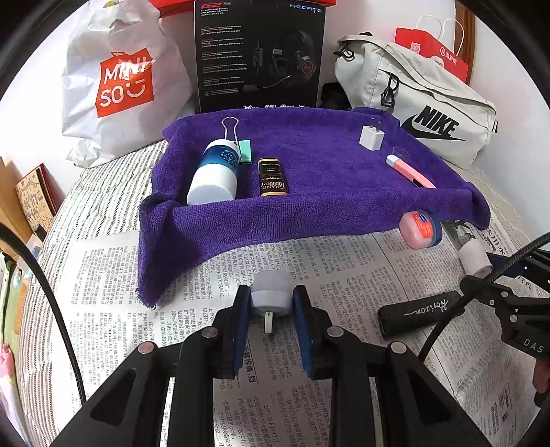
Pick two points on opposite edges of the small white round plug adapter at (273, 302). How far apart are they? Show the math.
True size ~ 2.1 cm
Endpoints: (252, 302), (291, 302)
Size in pixels = 291 - 252 = 39 px
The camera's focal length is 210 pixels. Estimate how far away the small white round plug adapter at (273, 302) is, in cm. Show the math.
Depth = focal length * true size / size in pixels = 210 * 2.1 / 39 = 11.3 cm
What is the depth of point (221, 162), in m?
0.154
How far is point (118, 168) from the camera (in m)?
0.231
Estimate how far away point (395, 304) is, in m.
0.114
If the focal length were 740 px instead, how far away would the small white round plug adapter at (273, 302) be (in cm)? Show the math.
Depth = focal length * true size / size in pixels = 740 * 2.1 / 39 = 39.8 cm
